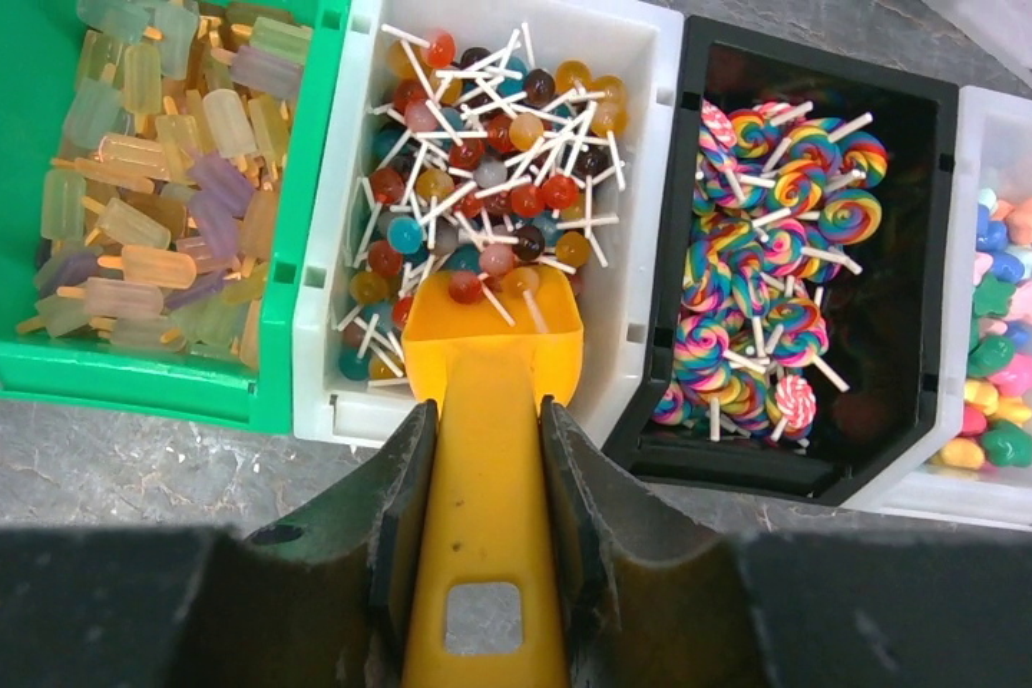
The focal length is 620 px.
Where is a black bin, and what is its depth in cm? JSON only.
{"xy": [747, 68], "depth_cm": 24.3}
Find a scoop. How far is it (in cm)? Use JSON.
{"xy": [485, 366], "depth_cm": 15.7}
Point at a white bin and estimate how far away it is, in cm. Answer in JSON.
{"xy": [619, 35], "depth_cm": 23.3}
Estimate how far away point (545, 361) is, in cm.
17.9
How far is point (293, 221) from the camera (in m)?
0.202
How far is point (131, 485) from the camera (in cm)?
25.9
